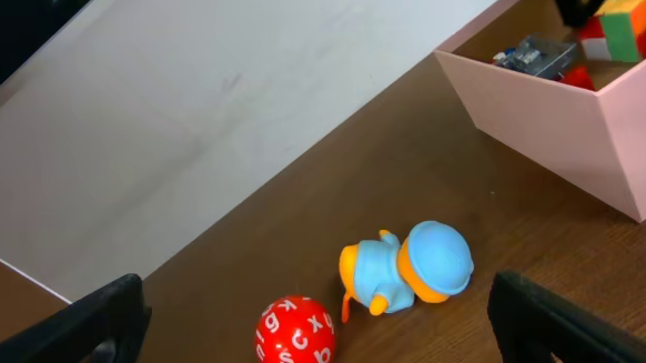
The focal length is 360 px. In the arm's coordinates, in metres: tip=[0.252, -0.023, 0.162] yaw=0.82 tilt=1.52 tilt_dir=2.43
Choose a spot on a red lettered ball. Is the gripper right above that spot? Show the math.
Red lettered ball: pixel (295, 330)
Spot straight below the gripper: below the image
Offset right in the image ≈ -0.110 m
Offset up in the image ≈ 0.103 m
Image right, in the arm's axes = (cos(yaw), sin(yaw)) = (cos(0.82), sin(0.82)) = (0.682, 0.731)
Image up, in the arm's axes = (-sin(yaw), cos(yaw)) = (-0.731, 0.682)
Move = offset right * image right + offset up * image up = -0.110 * (0.682, 0.731) + 0.103 * (-0.731, 0.682) = (-0.150, -0.010) m
New position = tip + move = (0.252, -0.023) + (-0.150, -0.010) = (0.102, -0.033) m
Length of the move = sqrt((-0.150)^2 + (-0.010)^2) = 0.150 m
Lined up (within 0.02 m)? 0.150 >= 0.02, so no
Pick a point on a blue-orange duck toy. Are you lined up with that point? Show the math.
Blue-orange duck toy: pixel (410, 265)
Spot straight below the gripper: below the image
Offset right in the image ≈ -0.016 m
Offset up in the image ≈ 0.123 m
Image right, in the arm's axes = (cos(yaw), sin(yaw)) = (cos(0.82), sin(0.82)) = (0.682, 0.731)
Image up, in the arm's axes = (-sin(yaw), cos(yaw)) = (-0.731, 0.682)
Move = offset right * image right + offset up * image up = -0.016 * (0.682, 0.731) + 0.123 * (-0.731, 0.682) = (-0.101, 0.072) m
New position = tip + move = (0.252, -0.023) + (-0.101, 0.072) = (0.151, 0.049) m
Length of the move = sqrt((-0.101)^2 + 0.072^2) = 0.124 m
Lined up (within 0.02 m)? 0.124 >= 0.02, so no
